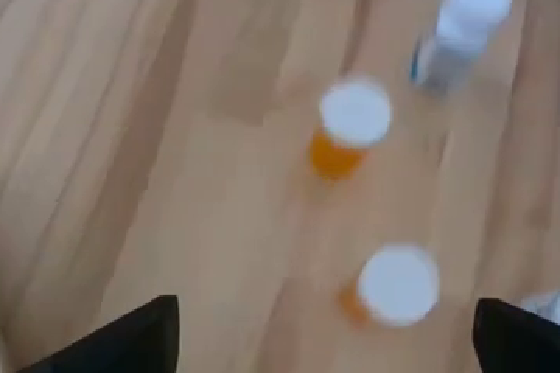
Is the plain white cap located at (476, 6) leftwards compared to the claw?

No

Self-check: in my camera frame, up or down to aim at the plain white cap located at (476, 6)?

Up

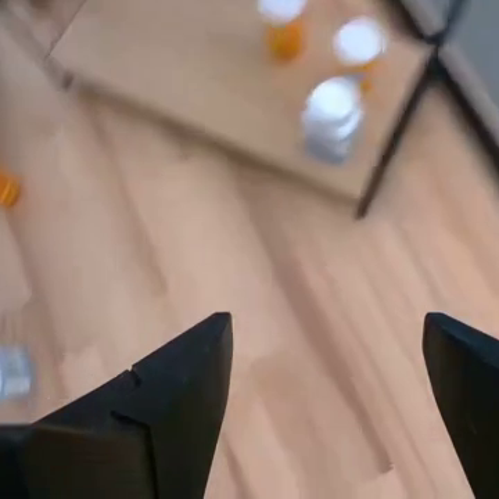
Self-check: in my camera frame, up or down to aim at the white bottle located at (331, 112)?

Up

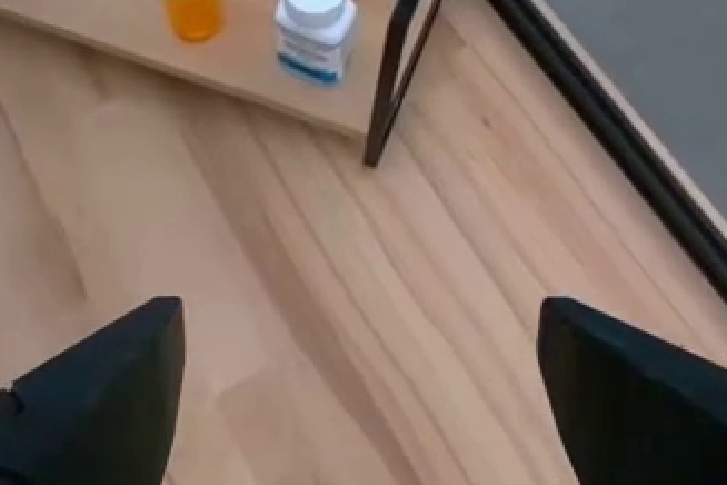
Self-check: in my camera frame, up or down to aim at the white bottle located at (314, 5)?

Up

